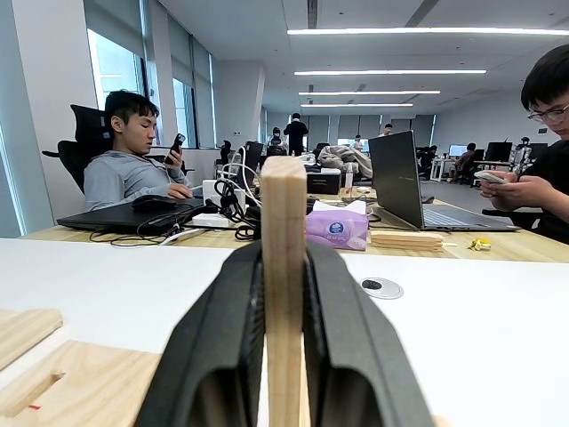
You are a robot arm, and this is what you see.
I wonder if the surface at (523,202) is further away from the camera than the surface at (446,256). (yes/no) -> yes
Give the depth of the surface at (100,379) relative to the camera. Use centimetres. -> 18.5
Work out how far the surface at (116,284) is from the camera's viewpoint. Use centimetres. -> 36.3
The surface at (533,182) is how far from the camera, in centimetres? -> 87.9
How much further away from here is the surface at (154,228) than the surface at (20,333), in centimetres? -> 36.1
